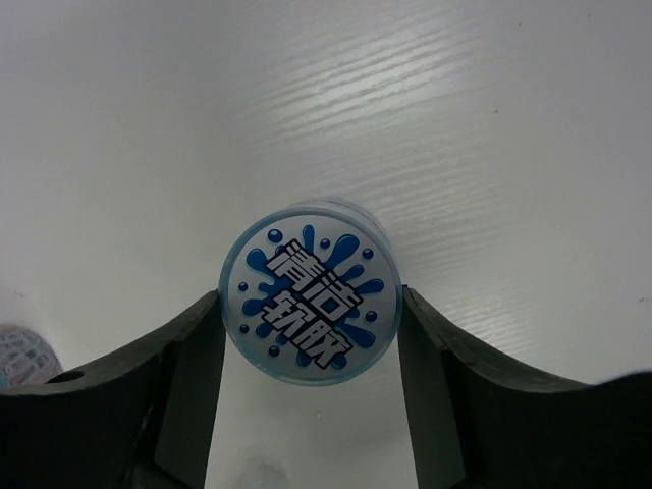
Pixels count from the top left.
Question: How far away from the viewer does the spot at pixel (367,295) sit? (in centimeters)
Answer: roughly 13.0 centimetres

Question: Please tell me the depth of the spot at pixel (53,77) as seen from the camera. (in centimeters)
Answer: roughly 19.8 centimetres

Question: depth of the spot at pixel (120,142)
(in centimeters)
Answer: roughly 20.1 centimetres

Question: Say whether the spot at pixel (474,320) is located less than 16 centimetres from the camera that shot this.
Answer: no

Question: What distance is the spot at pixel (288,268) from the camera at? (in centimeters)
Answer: roughly 13.1 centimetres

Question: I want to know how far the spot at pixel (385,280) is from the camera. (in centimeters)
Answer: roughly 13.0 centimetres

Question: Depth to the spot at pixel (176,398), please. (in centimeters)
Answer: roughly 9.4 centimetres

